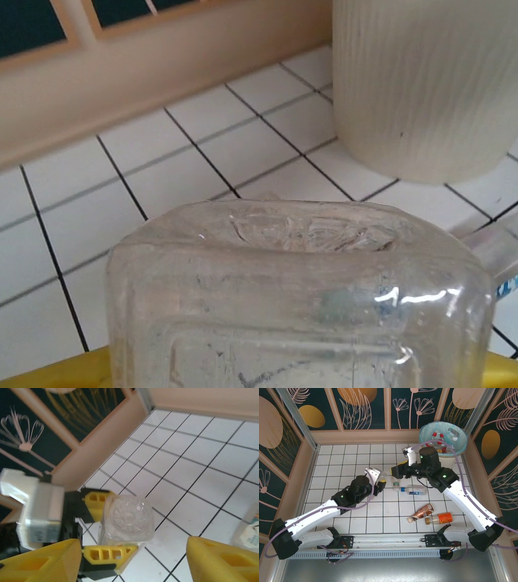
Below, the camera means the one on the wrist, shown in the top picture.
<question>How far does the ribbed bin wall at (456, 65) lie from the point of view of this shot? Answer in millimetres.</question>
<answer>330 mm</answer>
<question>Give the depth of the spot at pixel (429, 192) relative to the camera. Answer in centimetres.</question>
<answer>43.9 cm</answer>
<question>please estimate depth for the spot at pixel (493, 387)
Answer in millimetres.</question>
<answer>68 mm</answer>
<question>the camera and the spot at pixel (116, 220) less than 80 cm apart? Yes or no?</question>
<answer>yes</answer>
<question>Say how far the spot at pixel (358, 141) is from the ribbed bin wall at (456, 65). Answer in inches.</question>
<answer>5.7 in</answer>
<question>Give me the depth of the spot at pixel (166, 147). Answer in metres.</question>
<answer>0.523 m</answer>
